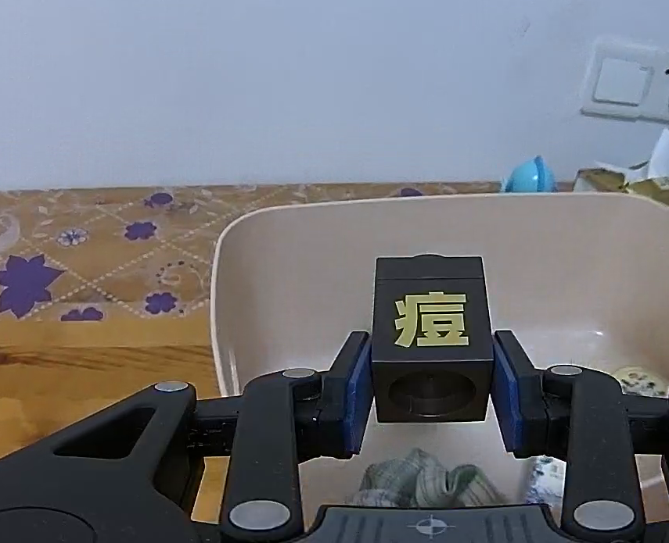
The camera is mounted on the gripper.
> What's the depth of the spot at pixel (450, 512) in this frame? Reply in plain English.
In this image, the depth of the spot at pixel (450, 512) is roughly 0.065 m.
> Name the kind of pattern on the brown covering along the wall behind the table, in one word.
Floral
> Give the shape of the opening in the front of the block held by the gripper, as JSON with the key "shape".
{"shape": "round"}
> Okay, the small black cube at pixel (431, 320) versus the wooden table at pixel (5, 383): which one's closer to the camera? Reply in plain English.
Checking the small black cube at pixel (431, 320) against the wooden table at pixel (5, 383), the one with less depth is the small black cube.
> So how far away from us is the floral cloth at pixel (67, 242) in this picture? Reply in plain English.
The floral cloth at pixel (67, 242) is at a depth of 0.472 m.
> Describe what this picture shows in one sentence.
A black gripper holds a dark block with a yellow Chinese character on it over a beige plastic bin containing a crumpled cloth and other items, on a wooden table against a pale wall.
